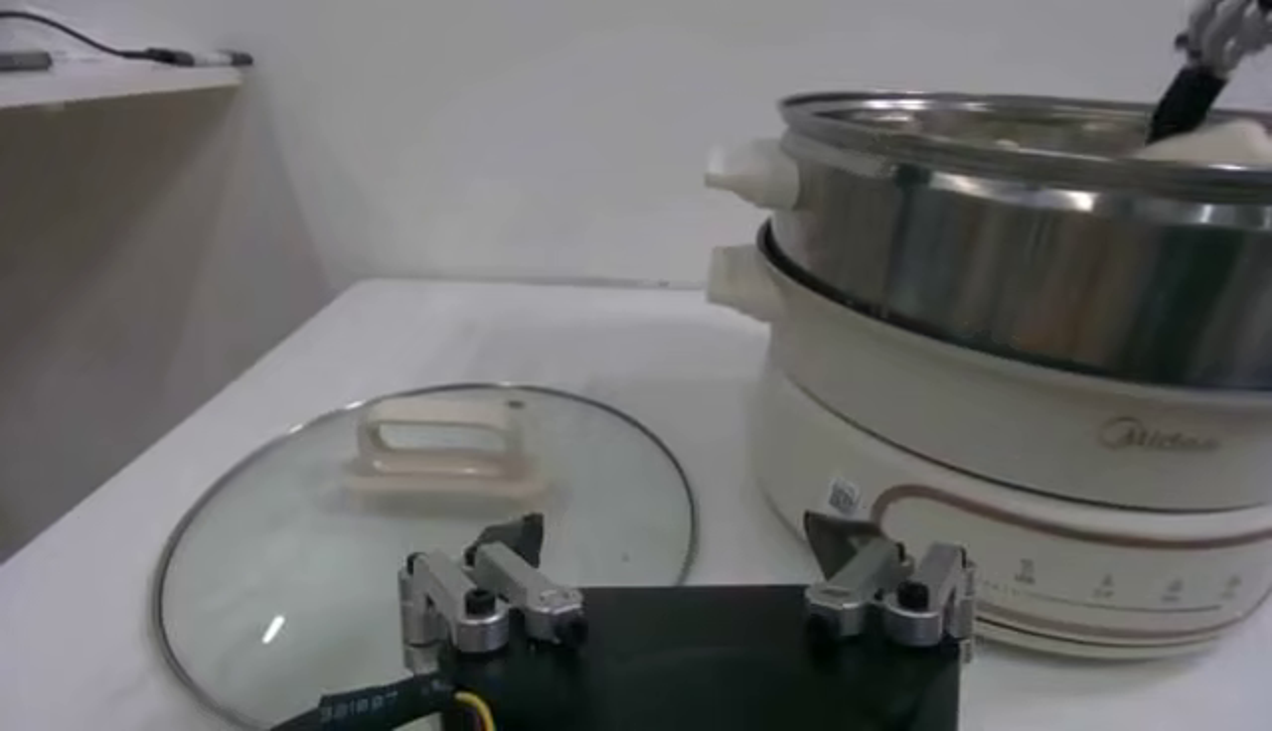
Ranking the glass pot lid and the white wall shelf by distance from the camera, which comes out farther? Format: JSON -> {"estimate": "white wall shelf"}
